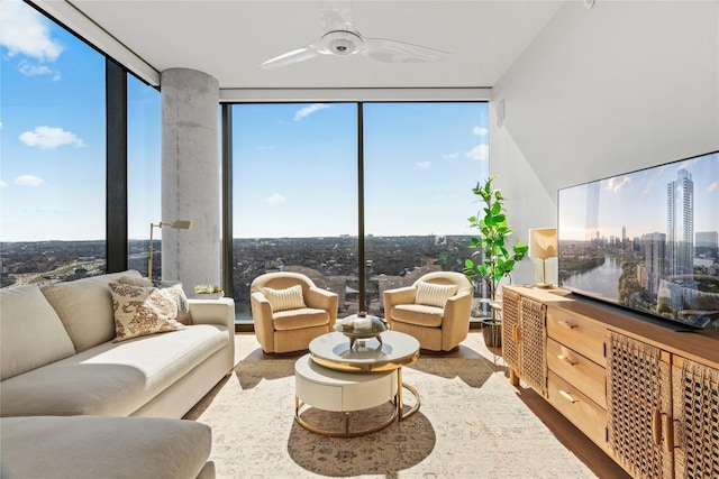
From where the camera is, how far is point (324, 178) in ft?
15.8

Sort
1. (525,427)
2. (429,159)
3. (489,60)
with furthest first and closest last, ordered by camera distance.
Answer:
(429,159) > (489,60) > (525,427)

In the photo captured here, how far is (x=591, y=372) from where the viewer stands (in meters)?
1.93

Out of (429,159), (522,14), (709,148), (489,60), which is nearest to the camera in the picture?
(709,148)

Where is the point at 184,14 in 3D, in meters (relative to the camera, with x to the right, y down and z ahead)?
(-1.50, -1.94, 3.08)

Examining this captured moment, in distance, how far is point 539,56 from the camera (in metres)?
3.45

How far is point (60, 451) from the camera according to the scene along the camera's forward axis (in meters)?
1.12

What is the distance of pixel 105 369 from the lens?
2.02 metres

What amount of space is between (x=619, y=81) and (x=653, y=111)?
0.41 meters

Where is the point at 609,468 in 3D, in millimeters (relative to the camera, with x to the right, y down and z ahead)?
(1344, 1232, 1932)

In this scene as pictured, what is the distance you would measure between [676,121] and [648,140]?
0.21m

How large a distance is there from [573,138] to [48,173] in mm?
4334

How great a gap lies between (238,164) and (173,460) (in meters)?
4.18

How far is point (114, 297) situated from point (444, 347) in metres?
2.92

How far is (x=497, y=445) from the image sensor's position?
2.14m

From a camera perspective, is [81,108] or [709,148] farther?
[81,108]

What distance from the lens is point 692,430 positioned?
1.32m

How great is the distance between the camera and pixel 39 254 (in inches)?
114

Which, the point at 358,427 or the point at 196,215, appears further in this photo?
the point at 196,215

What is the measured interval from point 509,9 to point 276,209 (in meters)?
3.34

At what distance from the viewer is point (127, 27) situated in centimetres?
327

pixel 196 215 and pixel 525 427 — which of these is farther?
pixel 196 215

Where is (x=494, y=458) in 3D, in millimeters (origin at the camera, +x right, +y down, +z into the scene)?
(763, 1235, 2025)
